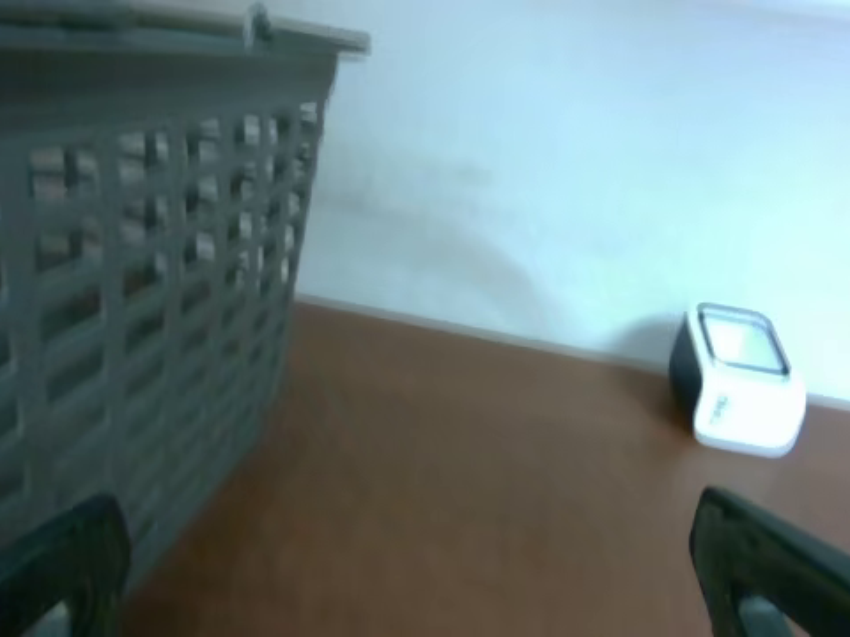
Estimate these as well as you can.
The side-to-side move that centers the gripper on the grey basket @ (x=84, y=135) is 0.093 m left.
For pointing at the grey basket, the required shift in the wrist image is up.
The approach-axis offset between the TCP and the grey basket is 0.097 m.
